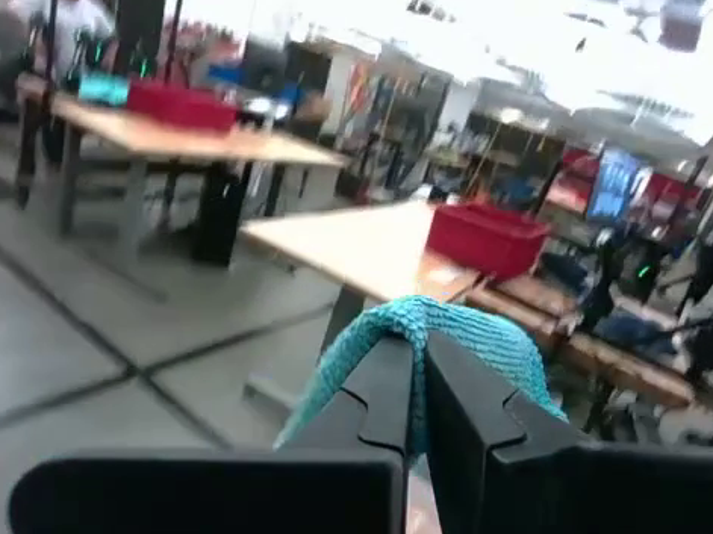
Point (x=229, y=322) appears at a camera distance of 290 centimetres.
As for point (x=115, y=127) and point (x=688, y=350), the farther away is point (x=115, y=127).
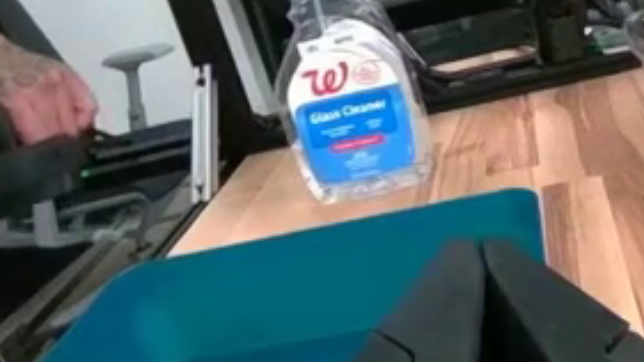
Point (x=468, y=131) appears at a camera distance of 70 centimetres.
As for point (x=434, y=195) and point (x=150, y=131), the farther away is point (x=150, y=131).
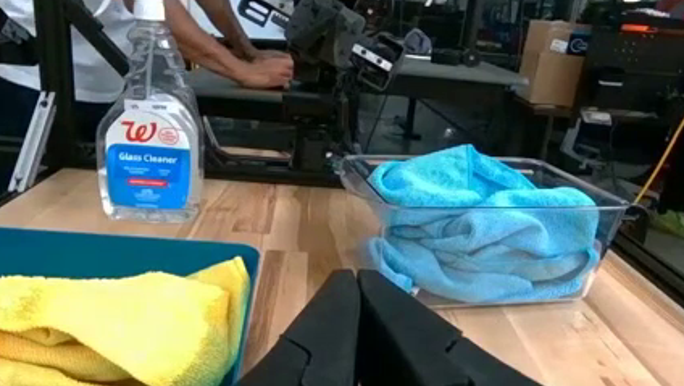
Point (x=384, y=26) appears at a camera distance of 62 centimetres.
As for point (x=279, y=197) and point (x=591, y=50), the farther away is point (x=591, y=50).
